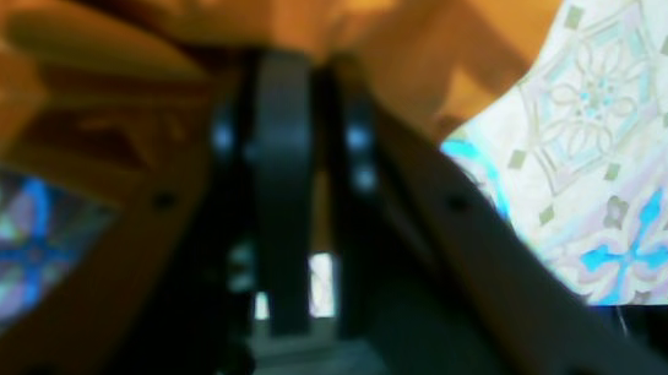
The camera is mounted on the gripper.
[request] Estimate the distance that separates point x=132, y=270 and point x=633, y=173. Report lengths in cm.
[reply] 25.3 cm
[request] what depth is point x=467, y=359 at
Report lengths in cm.
[reply] 7.2 cm
[request] quick q: point x=204, y=161 farther from cam than point x=633, y=173?
[reply] no
[request] Length of the straight line joining point x=509, y=113 and point x=467, y=359 (cm)?
[reply] 17.4 cm
[request] Which is closer: point x=509, y=113, point x=132, y=270?
[reply] point x=132, y=270
[request] Depth reading at point x=576, y=61 (cm)?
[reply] 23.7 cm
